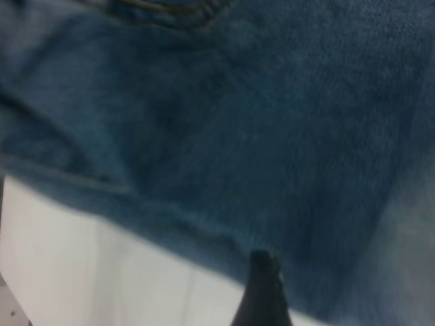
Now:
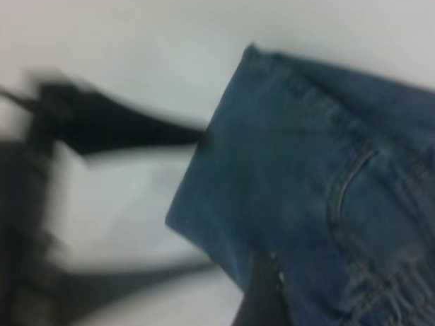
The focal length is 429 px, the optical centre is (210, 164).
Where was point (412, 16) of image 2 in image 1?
out of view
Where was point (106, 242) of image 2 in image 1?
out of view
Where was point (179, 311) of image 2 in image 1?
out of view
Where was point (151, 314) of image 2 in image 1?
out of view
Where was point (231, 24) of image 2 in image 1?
out of view
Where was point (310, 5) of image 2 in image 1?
out of view
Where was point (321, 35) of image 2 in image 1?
out of view
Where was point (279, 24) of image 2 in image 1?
out of view
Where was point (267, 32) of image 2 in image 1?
out of view
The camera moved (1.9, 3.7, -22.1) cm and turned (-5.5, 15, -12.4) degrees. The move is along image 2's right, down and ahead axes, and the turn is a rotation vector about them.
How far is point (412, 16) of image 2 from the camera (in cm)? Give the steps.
Same point in image 1: out of view, so can't triangulate
Depth by eye ≈ 36.0 cm
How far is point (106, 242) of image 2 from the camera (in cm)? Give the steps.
Same point in image 1: out of view, so can't triangulate
Depth by eye ≈ 52.3 cm
